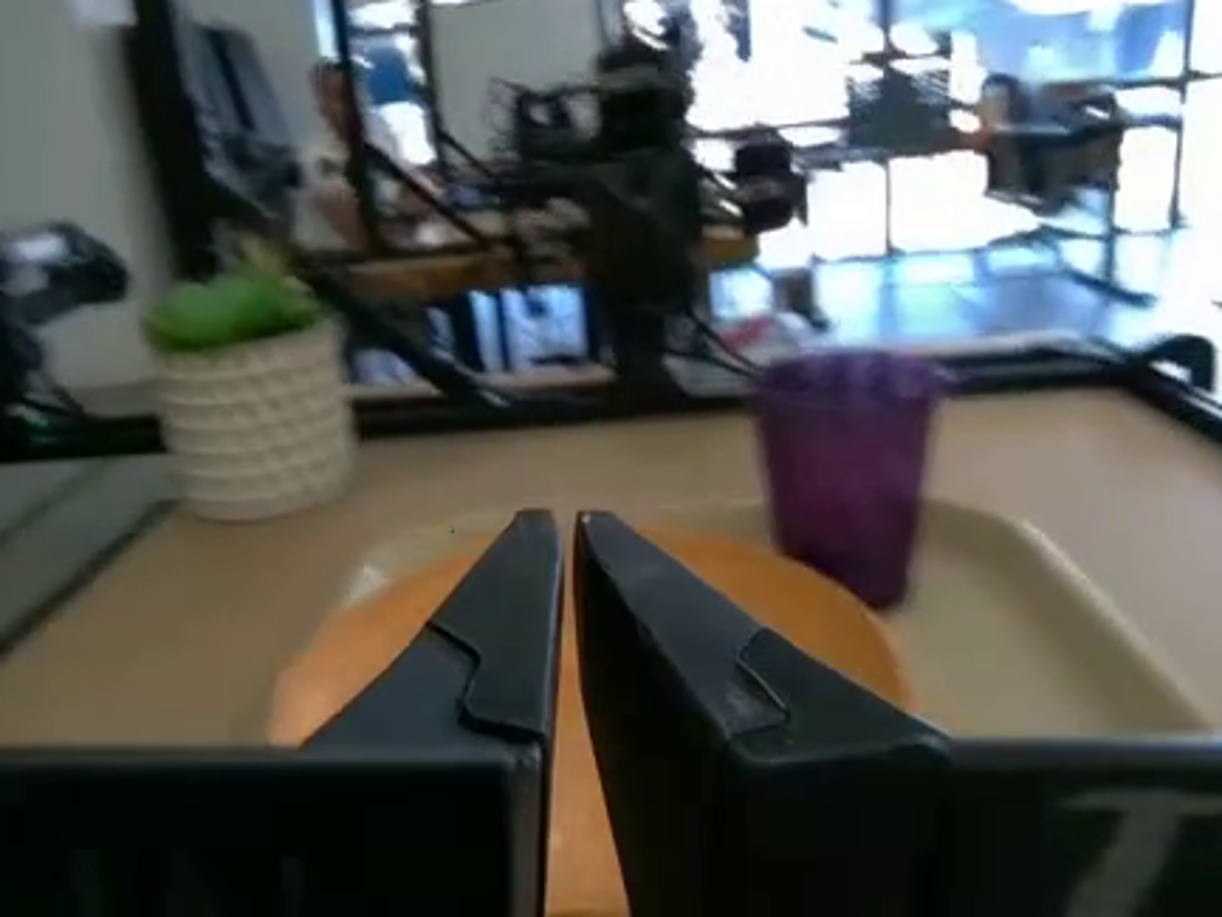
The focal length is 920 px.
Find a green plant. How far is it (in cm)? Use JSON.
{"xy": [238, 308], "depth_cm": 65.3}
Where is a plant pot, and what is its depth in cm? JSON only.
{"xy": [258, 421], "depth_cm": 64.7}
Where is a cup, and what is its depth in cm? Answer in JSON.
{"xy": [848, 404], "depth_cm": 42.0}
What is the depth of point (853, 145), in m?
3.822
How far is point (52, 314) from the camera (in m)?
0.917
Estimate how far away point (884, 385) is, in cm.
45.6
